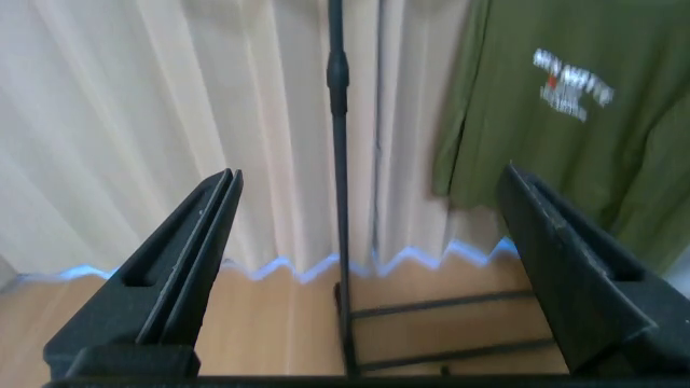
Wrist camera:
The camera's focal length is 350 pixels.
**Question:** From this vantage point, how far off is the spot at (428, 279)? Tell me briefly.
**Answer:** I'd say 112.8 centimetres.

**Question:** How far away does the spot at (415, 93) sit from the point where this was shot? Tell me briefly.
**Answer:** 76.2 centimetres, roughly.

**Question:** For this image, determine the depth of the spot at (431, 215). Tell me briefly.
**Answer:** About 101.5 centimetres from the camera.

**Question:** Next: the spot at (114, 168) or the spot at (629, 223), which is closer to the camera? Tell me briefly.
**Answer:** I'd say the spot at (629, 223).

